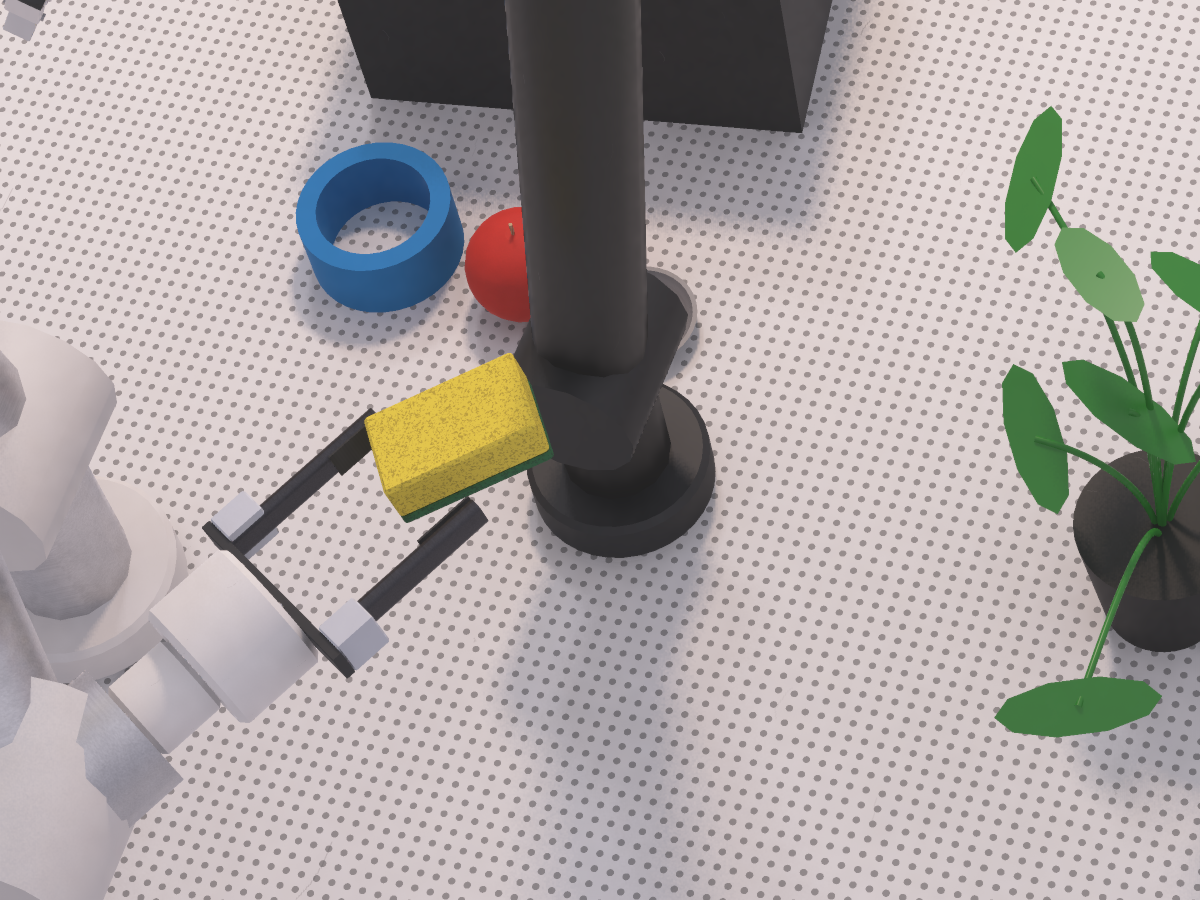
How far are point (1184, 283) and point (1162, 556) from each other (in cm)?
15.7

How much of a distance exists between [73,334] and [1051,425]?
0.688 meters

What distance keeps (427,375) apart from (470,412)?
360 millimetres

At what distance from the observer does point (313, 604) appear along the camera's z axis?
2.025 m

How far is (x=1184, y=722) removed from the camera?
6.210 feet

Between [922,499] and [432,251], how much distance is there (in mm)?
360

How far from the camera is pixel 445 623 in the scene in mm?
2004

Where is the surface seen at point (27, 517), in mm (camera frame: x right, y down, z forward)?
(-325, 38, 1855)

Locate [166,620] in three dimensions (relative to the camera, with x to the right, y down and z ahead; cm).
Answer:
(-22.6, 8.9, 170.4)

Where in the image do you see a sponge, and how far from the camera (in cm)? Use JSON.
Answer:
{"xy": [458, 438], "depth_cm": 173.9}

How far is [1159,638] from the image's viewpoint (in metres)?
1.896

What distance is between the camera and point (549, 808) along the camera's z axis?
6.321ft

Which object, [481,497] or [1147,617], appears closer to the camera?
[1147,617]

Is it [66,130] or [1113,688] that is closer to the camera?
[1113,688]

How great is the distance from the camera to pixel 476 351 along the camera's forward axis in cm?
210.7

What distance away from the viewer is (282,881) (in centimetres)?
192.8

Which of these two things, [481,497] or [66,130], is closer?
[481,497]

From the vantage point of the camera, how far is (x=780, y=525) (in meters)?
2.004
